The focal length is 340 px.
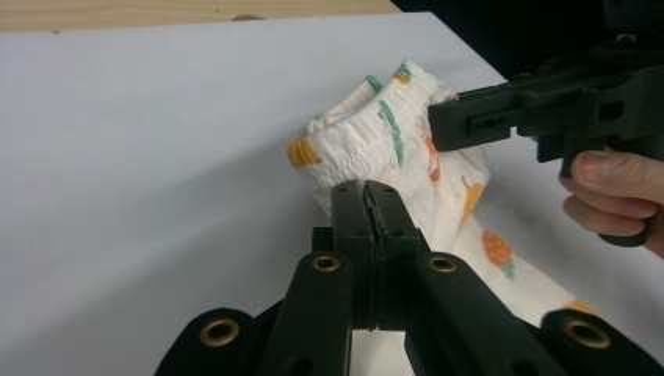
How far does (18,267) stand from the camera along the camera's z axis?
113 mm

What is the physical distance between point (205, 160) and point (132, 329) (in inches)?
3.18

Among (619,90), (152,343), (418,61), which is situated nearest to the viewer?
(152,343)

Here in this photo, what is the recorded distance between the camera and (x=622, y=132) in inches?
5.82

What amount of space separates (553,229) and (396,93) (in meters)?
0.18

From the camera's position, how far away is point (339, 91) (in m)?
0.25

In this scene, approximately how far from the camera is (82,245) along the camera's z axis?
0.12m

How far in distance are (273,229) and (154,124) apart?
79 mm

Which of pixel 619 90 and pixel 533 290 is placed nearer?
pixel 619 90

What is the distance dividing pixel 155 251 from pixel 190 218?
0.02 meters

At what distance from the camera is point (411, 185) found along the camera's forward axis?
0.15 metres

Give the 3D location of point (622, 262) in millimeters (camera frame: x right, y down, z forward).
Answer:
(228, 58, 265)

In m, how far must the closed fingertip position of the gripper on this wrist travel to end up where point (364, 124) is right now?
0.03

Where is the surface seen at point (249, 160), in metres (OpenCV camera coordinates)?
(-0.043, -0.014, 0.177)

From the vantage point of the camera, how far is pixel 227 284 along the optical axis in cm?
13.7

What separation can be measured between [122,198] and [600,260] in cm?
31.5

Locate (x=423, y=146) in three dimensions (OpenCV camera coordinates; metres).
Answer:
(0.043, -0.020, 0.159)

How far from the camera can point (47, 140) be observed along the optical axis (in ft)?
0.46

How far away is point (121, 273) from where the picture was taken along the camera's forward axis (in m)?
0.12

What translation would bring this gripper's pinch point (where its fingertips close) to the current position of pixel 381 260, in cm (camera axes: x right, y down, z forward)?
(0.1, 0.9, -3.8)

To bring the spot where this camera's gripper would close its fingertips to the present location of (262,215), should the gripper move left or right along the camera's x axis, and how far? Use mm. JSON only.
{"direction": "left", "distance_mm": 43}

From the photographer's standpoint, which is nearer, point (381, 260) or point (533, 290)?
point (381, 260)

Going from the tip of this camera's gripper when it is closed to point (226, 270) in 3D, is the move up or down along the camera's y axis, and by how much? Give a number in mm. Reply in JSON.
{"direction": "down", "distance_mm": 26}

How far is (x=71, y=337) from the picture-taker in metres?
0.11

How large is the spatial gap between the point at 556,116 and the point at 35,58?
0.24 m

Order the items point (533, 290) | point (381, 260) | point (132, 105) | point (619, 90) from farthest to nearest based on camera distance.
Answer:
point (533, 290), point (132, 105), point (619, 90), point (381, 260)

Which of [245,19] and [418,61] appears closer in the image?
[245,19]
